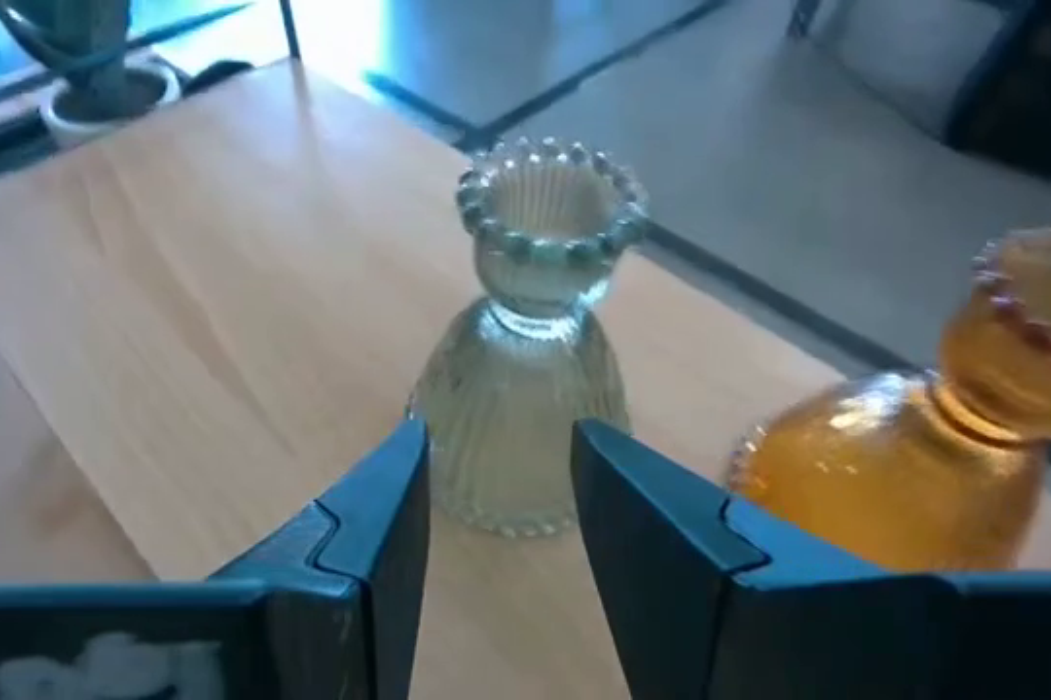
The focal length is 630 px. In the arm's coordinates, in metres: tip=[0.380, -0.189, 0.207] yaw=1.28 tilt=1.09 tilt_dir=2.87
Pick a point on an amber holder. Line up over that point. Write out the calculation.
Amber holder: at (925, 420)
Going straight down, the gripper lands at: (504, 600)
Error right in the picture ≈ 0.092 m
Error up in the picture ≈ 0.019 m
Picture right, in the arm's axes = (cos(yaw), sin(yaw)) = (cos(1.28), sin(1.28)) = (0.287, 0.958)
Picture up, in the arm's axes = (-sin(yaw), cos(yaw)) = (-0.958, 0.287)
Move = error right · picture right + error up · picture up = 0.092 · (0.287, 0.958) + 0.019 · (-0.958, 0.287) = (0.008, 0.094) m
Goal = tip + move = (0.380, -0.189) + (0.008, 0.094) = (0.388, -0.095) m
Distance to move = √(0.008² + 0.094²) = 0.094 m
Lined up already (within 0.02 m)? 0.094 ≥ 0.02, so no
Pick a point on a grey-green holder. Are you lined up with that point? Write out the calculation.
Grey-green holder: at (530, 370)
Going straight down, the gripper lands at: (504, 600)
Error right in the picture ≈ 0.007 m
Error up in the picture ≈ 0.032 m
Picture right, in the arm's axes = (cos(yaw), sin(yaw)) = (cos(1.28), sin(1.28)) = (0.287, 0.958)
Picture up, in the arm's axes = (-sin(yaw), cos(yaw)) = (-0.958, 0.287)
Move = error right · picture right + error up · picture up = 0.007 · (0.287, 0.958) + 0.032 · (-0.958, 0.287) = (-0.029, 0.016) m
Goal = tip + move = (0.380, -0.189) + (-0.029, 0.016) = (0.351, -0.173) m
Distance to move = √((-0.029)² + 0.016²) = 0.033 m
Lined up (within 0.02 m)? 0.033 ≥ 0.02, so no
